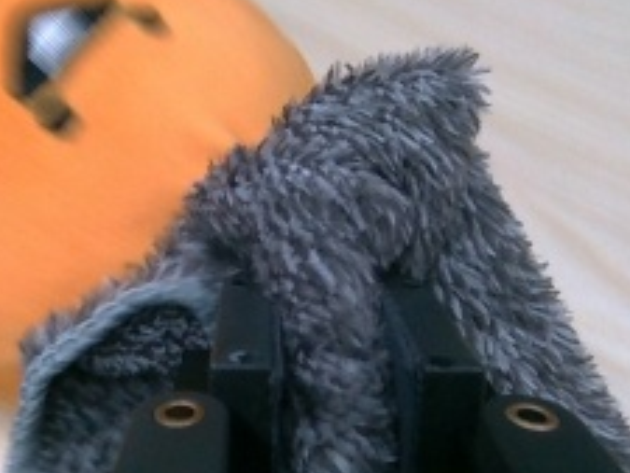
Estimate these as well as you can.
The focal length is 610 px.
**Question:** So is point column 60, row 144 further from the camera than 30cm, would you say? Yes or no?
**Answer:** No

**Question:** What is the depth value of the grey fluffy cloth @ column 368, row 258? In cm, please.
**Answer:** 9

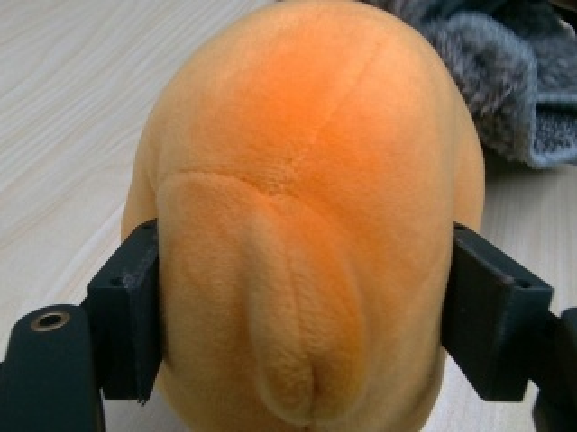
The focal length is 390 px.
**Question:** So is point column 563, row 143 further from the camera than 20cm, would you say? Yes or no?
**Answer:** No

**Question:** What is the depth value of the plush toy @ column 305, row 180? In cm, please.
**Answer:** 6

